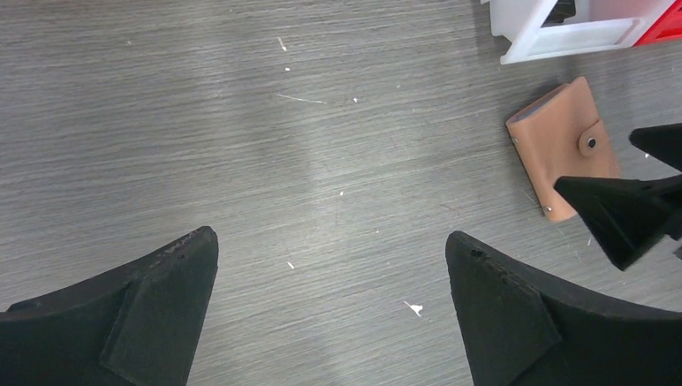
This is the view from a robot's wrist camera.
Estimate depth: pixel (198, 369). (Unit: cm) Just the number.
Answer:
29.7
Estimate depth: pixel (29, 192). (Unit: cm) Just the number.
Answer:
24.6
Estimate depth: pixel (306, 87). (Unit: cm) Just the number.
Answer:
28.0
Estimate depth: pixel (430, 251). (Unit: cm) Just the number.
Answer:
33.2
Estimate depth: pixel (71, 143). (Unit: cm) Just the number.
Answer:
24.7
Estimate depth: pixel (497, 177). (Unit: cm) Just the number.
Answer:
33.6
